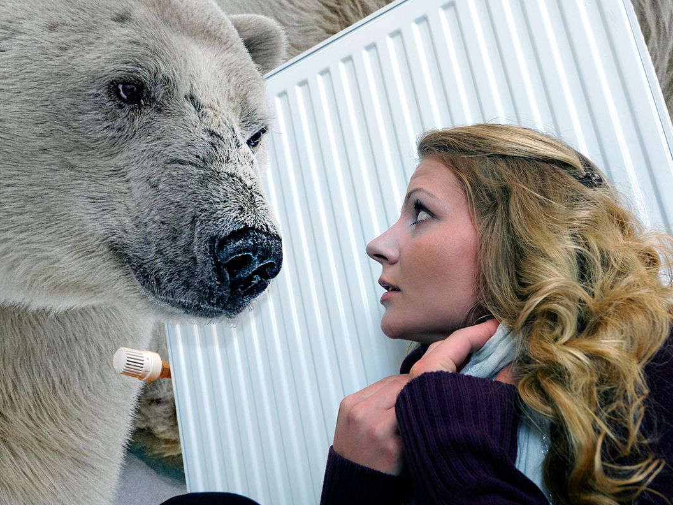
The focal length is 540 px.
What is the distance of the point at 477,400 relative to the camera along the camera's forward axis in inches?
18.8

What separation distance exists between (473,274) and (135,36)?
0.50 metres

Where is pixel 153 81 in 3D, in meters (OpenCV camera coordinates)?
(-0.22, -0.21, 0.66)

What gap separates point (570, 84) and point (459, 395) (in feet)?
1.61

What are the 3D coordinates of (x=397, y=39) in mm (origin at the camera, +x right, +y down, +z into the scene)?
(98, -342, 867)

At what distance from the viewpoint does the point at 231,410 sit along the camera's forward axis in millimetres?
939

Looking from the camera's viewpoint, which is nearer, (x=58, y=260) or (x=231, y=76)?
(x=58, y=260)

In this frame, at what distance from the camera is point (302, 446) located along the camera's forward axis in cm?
85

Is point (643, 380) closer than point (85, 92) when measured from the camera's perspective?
Yes

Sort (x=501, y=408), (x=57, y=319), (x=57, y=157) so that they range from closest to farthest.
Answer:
(x=501, y=408), (x=57, y=157), (x=57, y=319)

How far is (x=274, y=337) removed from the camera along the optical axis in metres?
0.92

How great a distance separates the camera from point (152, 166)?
64 cm

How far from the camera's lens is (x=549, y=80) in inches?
29.5

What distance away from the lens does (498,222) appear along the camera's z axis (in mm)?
641

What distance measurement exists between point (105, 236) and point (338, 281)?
0.38 metres

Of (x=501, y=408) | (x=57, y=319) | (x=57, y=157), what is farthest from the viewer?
(x=57, y=319)

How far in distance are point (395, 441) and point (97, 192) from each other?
427 mm

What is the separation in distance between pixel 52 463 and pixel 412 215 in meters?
0.56

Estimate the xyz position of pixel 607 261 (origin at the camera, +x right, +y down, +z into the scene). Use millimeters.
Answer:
(300, 10, 597)

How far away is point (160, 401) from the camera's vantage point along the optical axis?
0.95 m

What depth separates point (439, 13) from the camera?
826 millimetres

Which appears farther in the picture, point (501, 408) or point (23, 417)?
point (23, 417)

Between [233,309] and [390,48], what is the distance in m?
0.50
